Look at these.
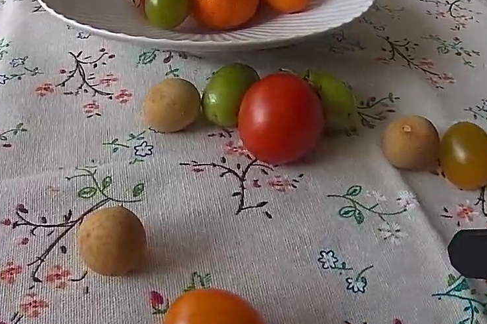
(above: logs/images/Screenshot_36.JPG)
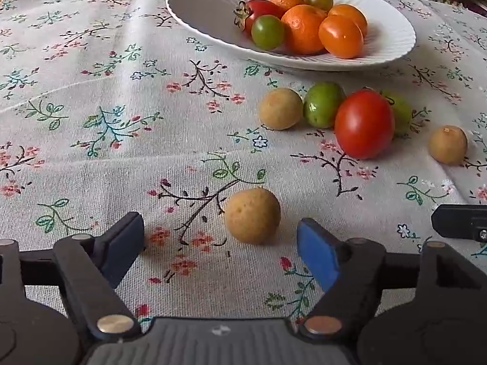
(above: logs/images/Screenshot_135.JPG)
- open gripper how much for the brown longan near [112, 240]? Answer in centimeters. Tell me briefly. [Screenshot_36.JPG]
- Approximately 2.5 cm.
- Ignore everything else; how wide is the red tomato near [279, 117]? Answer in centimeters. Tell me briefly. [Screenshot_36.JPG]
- About 3.9 cm.
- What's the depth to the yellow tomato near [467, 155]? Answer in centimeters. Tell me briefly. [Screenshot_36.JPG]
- Close to 19.8 cm.
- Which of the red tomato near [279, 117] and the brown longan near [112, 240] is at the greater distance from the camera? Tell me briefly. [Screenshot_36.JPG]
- I think the red tomato.
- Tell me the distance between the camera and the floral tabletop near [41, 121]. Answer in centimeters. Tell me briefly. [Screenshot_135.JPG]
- Maybe 21.6 cm.
